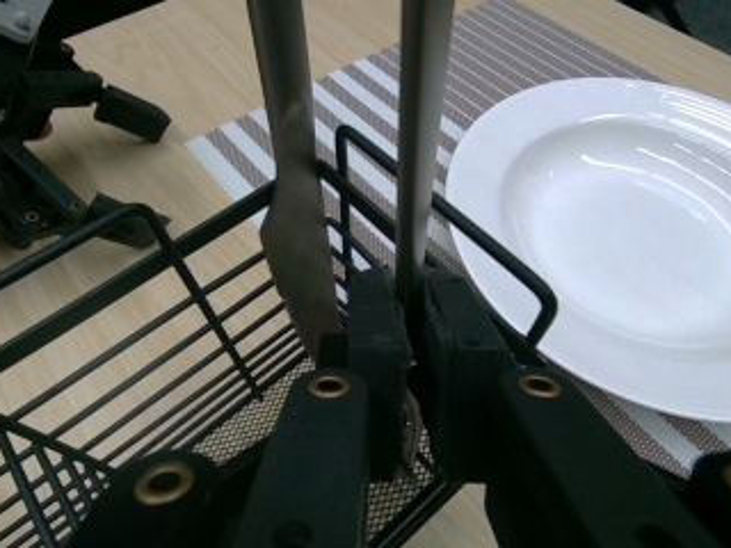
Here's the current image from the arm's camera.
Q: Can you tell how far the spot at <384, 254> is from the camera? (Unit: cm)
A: 27.5 centimetres
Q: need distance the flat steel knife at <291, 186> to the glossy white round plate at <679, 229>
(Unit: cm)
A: 24.5 centimetres
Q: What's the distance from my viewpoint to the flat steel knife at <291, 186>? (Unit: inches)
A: 5.0 inches
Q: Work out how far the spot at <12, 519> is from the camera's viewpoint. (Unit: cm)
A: 20.2 centimetres
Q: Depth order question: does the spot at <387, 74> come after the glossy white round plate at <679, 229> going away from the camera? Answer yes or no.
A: Yes
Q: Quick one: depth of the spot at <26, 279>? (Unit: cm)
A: 26.7 centimetres
